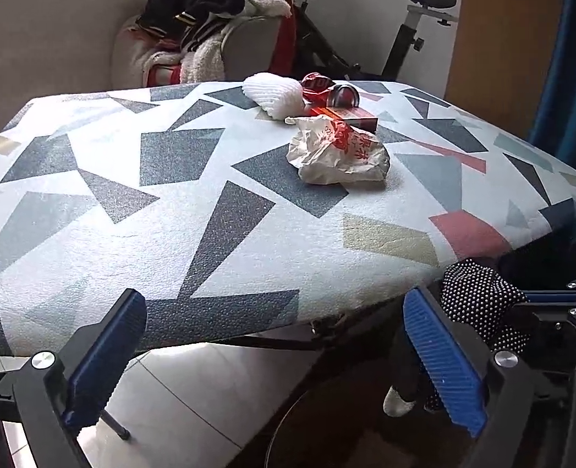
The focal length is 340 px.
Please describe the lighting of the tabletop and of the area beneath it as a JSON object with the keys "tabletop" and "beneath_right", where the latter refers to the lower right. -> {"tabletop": "bright", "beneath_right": "dark and shadowed"}
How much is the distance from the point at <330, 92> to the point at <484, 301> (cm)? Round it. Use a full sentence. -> From the point at <330, 92> to the point at <484, 301> it is 39 centimeters.
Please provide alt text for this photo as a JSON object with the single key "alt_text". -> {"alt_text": "A table with a geometric pattern holding several small items, viewed from between two gripper fingers"}
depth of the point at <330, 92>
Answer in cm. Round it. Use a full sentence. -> As far as I can tell, the point at <330, 92> is 48 centimeters from the camera.
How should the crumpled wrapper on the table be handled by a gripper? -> It should be grasped gently from its sides, as its thin material may deform or tear under excessive force.
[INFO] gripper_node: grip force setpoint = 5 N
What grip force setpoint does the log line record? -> The log line records a grip force setpoint of 5 N.
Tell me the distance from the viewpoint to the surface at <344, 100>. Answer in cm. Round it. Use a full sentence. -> As far as I can tell, the surface at <344, 100> is 49 centimeters from the camera.
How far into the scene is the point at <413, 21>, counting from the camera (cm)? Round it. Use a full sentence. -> The camera is separated from the point at <413, 21> by 101 centimeters.
